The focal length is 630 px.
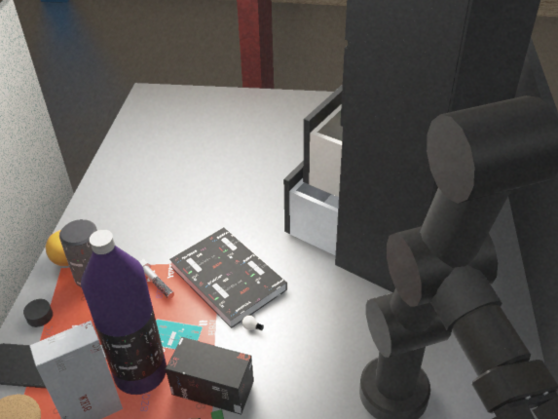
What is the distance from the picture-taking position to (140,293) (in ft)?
2.87

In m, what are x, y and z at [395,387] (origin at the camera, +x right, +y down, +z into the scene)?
(0.169, 0.258, 0.928)

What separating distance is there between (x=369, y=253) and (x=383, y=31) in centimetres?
42.2

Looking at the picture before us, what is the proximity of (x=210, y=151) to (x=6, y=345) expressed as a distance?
62.2 cm

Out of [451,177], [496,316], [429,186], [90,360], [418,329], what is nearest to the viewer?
[451,177]

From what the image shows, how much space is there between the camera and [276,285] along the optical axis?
1136mm

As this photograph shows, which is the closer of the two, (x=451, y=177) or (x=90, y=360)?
(x=451, y=177)

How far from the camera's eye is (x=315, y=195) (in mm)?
1258

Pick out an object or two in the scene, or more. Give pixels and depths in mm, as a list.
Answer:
- box (210, 375): 942 mm
- bolt (156, 280): 1152 mm
- book (228, 276): 1153 mm

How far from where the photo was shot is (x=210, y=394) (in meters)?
0.96

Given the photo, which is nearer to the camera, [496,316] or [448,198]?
[448,198]

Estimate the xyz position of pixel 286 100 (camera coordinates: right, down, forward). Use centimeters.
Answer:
(2.0, -27.8, 161.3)

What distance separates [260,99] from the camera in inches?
63.75

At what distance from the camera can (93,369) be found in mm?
893

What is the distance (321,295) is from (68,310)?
0.46 m

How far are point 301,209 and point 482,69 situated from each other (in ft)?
1.38

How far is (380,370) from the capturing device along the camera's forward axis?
93.4cm

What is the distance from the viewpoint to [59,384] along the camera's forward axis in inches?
34.49
